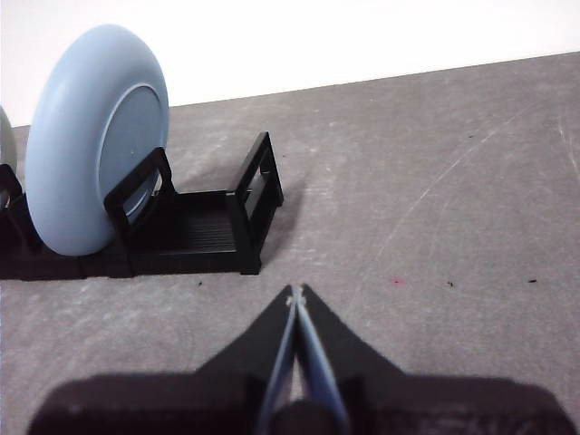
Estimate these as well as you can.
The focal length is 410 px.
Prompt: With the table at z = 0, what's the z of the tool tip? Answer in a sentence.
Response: The drop is 12.2cm.

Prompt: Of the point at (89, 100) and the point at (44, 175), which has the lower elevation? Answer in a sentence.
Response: The point at (44, 175) is lower.

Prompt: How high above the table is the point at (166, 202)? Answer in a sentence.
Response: It's 2.0cm up.

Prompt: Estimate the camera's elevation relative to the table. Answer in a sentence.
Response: The camera is at 21.6cm.

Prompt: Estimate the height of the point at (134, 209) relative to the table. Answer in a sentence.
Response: Its height is 4.2cm.

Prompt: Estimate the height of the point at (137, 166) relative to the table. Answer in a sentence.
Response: Its height is 7.7cm.

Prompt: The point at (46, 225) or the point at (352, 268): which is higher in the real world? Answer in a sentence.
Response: It's the point at (46, 225).

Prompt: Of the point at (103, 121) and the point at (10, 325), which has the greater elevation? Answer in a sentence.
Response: It's the point at (103, 121).

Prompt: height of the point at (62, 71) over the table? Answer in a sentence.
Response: Its height is 17.6cm.

